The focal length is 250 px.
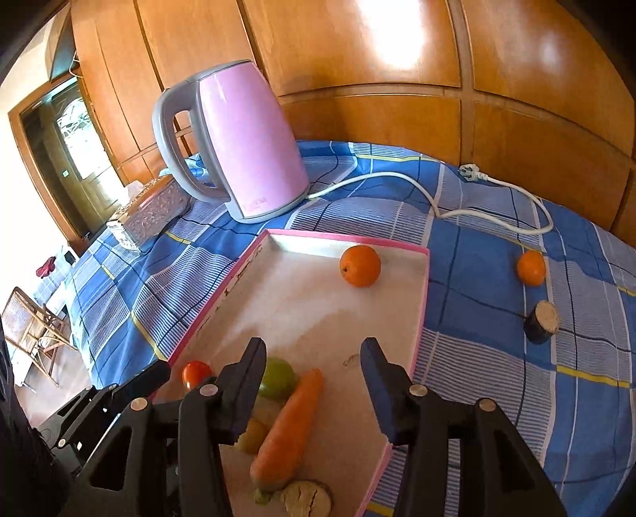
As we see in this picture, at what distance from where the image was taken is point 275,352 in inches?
7.95

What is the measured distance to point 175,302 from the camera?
0.269 meters

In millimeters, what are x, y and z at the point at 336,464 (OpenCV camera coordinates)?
(16, 127, 130)

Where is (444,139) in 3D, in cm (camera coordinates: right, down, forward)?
(22.2, -23.3, 32.2)

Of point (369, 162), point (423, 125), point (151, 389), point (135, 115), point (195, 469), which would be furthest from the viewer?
point (135, 115)

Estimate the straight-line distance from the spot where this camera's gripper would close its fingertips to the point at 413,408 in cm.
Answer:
6.9

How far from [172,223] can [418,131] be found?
0.511 metres

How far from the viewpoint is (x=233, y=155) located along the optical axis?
0.275 m

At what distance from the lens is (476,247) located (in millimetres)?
228

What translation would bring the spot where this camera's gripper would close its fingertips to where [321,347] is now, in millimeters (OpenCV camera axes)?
(6, 21, 67)

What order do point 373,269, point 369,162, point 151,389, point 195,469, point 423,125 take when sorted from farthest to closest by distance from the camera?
point 369,162
point 423,125
point 373,269
point 151,389
point 195,469

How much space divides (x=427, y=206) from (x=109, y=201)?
12.833 ft

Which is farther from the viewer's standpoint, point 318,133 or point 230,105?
point 318,133

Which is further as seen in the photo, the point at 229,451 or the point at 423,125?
the point at 423,125

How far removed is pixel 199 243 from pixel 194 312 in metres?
0.153

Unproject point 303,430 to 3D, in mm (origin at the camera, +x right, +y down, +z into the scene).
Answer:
(-6, 97, 135)

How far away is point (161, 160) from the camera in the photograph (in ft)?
2.377

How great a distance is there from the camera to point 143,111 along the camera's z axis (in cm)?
55.8

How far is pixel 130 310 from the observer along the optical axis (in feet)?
0.966

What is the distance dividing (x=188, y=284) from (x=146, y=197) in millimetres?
256

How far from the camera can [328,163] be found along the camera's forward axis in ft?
1.428

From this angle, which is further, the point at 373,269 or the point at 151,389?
the point at 373,269

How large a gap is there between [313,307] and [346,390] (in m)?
0.085

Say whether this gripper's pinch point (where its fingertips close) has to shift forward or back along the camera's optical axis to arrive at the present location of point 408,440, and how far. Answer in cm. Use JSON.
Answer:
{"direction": "back", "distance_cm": 6.8}

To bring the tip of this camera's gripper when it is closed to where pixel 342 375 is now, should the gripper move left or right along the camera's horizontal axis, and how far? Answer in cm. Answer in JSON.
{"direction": "right", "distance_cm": 2.2}

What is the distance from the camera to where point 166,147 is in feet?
0.720

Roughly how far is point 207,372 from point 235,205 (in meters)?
0.239
